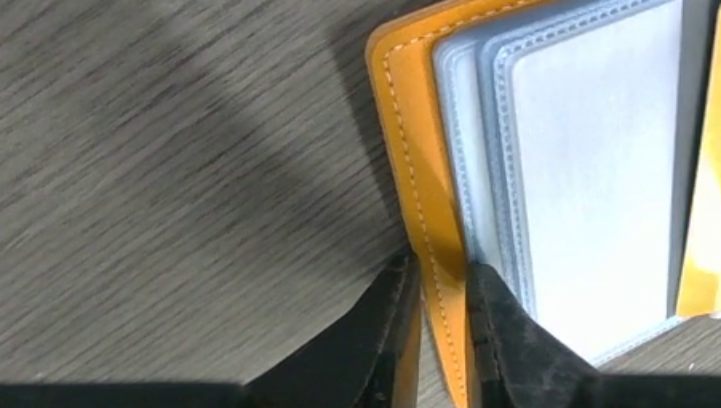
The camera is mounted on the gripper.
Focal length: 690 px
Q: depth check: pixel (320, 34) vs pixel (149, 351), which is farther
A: pixel (149, 351)
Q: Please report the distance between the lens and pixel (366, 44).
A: 4.9 in
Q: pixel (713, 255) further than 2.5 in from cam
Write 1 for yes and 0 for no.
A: 1
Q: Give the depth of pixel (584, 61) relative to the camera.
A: 4.8 in
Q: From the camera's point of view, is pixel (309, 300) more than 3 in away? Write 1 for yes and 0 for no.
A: 1
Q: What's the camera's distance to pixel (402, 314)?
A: 4.6 in
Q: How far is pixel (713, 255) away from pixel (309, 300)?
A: 3.7 in
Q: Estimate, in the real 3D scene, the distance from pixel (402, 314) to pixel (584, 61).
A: 2.2 in
